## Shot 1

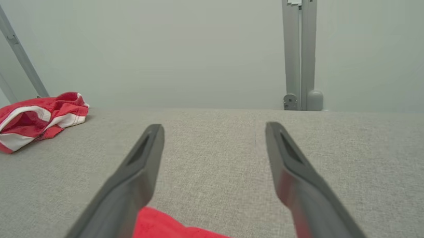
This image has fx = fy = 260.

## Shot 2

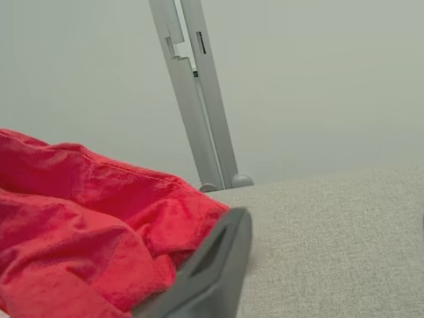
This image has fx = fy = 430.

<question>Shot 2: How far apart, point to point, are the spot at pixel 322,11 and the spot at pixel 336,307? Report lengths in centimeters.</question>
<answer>47.2 cm</answer>
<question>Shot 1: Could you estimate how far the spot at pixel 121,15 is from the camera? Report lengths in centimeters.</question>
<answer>66.4 cm</answer>
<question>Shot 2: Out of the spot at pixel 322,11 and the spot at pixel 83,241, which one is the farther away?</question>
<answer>the spot at pixel 322,11</answer>
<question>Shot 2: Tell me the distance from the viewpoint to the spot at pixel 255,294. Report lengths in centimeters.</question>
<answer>30.4 cm</answer>
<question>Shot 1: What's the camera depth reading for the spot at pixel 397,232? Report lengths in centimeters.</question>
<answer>20.6 cm</answer>
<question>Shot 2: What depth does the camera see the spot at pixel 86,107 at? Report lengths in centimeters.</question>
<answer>73.9 cm</answer>
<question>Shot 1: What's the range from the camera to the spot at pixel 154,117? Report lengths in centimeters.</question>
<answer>44.7 cm</answer>
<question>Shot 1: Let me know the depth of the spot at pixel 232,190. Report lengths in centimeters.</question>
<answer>27.0 cm</answer>
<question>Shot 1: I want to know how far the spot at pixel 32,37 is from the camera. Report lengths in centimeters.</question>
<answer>81.4 cm</answer>
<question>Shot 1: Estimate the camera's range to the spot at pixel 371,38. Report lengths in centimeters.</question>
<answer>52.7 cm</answer>
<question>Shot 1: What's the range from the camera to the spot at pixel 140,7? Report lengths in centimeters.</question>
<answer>63.5 cm</answer>
